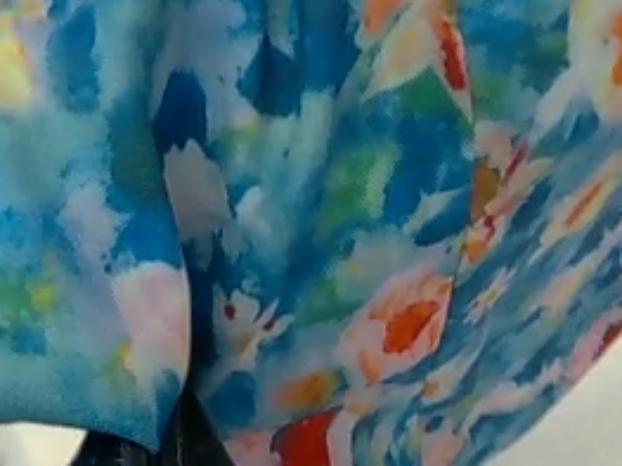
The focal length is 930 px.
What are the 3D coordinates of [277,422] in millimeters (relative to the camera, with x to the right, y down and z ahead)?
(-6, 31, 149)

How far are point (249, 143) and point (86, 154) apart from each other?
0.95 inches

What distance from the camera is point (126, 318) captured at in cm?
10.8

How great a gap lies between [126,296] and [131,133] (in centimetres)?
1.9

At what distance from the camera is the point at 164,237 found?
10.7 centimetres

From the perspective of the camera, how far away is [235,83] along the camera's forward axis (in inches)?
4.65

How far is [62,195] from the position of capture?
0.105 meters

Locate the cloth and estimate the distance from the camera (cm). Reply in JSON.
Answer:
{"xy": [346, 140], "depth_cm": 13.0}

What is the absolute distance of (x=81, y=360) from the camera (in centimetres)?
10.9

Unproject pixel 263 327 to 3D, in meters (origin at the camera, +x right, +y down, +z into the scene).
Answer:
(-0.007, 0.014, 0.135)

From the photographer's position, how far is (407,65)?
13.0 centimetres

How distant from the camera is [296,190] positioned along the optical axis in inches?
4.96

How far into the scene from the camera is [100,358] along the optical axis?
109 millimetres
